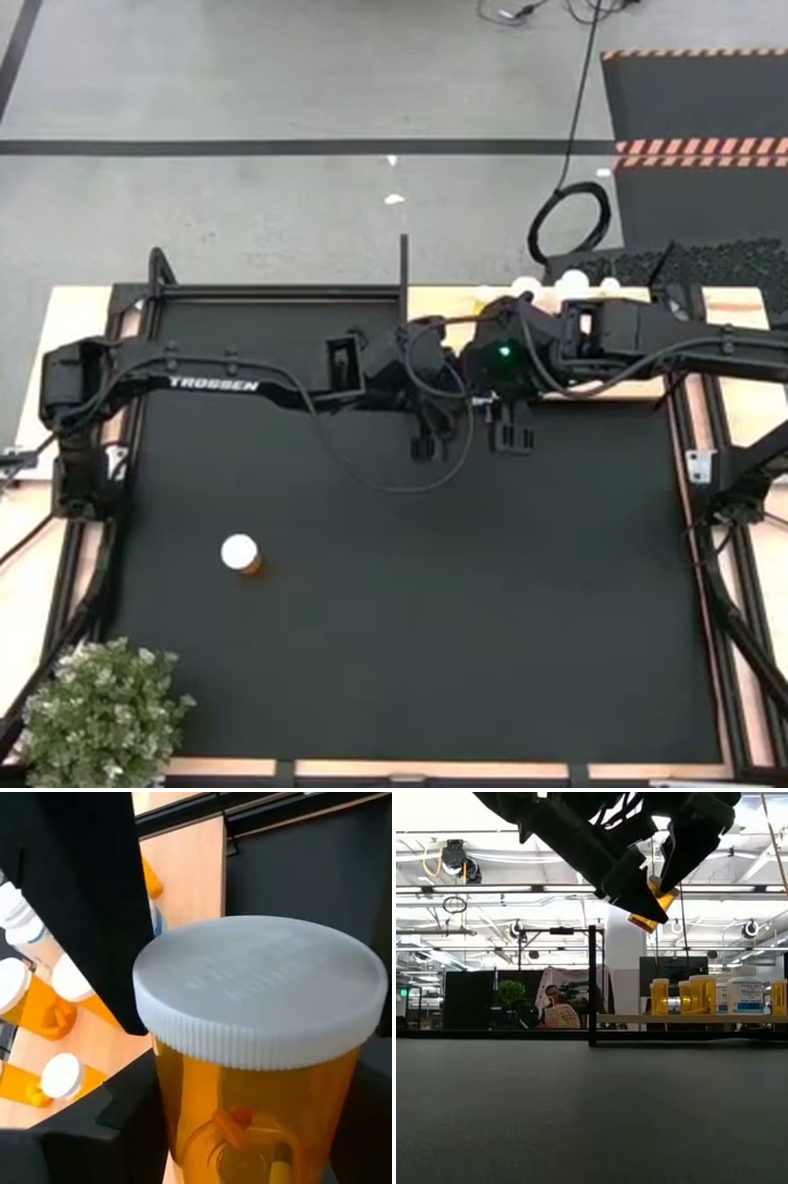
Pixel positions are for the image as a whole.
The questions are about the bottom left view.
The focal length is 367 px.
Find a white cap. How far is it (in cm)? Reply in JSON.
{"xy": [260, 988], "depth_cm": 5.4}
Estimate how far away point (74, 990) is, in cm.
23.5
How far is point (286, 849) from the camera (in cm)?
37.3
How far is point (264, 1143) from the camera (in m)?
0.064
